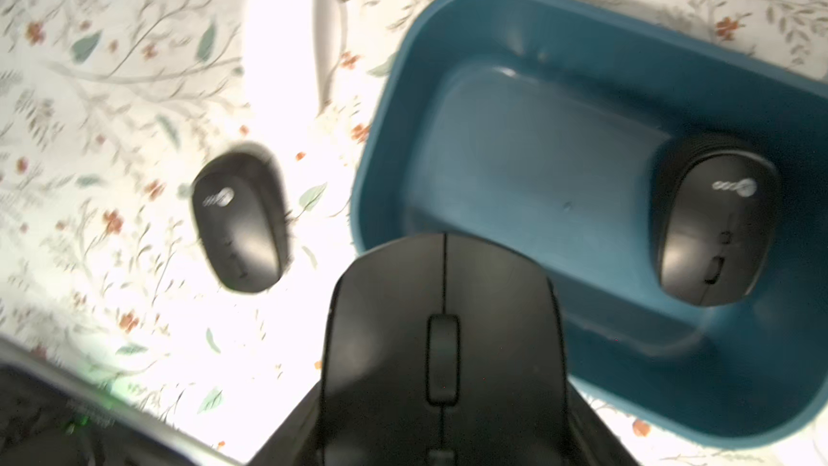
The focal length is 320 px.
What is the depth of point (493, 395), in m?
0.072
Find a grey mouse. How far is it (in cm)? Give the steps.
Position in the image: (717, 183)
Endpoints: (709, 305), (720, 134)
Span in the image = sqrt((720 - 709)**2 + (305 - 134)**2) = 171 px
Real span ~ 9.2 cm
Depth = focal length * real span / span in the image = 320 * 9.2 / 171 = 17.2 cm
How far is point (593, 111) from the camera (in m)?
0.211
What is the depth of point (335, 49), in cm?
23.5
